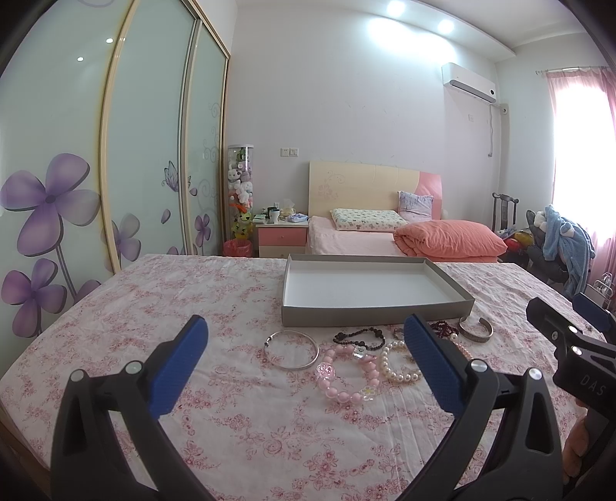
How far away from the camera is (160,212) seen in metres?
1.189

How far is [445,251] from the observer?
119.4 centimetres

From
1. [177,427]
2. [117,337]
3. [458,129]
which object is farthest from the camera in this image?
[458,129]

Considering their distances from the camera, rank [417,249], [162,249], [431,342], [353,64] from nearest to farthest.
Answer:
[431,342] < [162,249] < [417,249] < [353,64]

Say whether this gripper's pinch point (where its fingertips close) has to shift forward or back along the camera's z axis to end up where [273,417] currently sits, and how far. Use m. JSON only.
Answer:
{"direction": "forward", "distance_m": 0.053}

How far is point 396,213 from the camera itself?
85.55 inches

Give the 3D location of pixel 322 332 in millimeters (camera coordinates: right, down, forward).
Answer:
(21, 112, 316)

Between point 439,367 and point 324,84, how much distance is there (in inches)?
101.19

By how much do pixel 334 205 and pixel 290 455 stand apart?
7.404 feet

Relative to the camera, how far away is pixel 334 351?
26.8 cm

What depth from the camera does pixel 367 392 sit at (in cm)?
20.6

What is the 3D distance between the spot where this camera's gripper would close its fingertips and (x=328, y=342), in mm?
189

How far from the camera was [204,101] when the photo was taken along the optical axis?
4.977 ft

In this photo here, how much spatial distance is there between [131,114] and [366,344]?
129.3 cm

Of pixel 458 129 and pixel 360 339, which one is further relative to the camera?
pixel 458 129

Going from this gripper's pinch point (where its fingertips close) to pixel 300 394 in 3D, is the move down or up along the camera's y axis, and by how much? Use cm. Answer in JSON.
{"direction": "down", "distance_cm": 11.3}

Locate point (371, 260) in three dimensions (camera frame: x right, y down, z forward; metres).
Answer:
(0.142, 0.020, 0.514)

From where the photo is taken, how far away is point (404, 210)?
221.8cm

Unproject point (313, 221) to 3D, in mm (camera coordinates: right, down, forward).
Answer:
(59, -282, 2166)

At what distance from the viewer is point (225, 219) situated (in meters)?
2.367

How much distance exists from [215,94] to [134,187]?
1.388 m

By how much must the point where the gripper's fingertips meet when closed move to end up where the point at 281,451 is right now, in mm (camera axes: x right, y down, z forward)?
(-22, 135, 17)

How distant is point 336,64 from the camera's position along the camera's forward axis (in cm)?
188.5

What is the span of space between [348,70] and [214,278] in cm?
250.2

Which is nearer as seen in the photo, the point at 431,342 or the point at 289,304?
the point at 431,342

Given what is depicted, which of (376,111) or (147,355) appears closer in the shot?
(147,355)

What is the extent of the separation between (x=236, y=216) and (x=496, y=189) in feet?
10.744
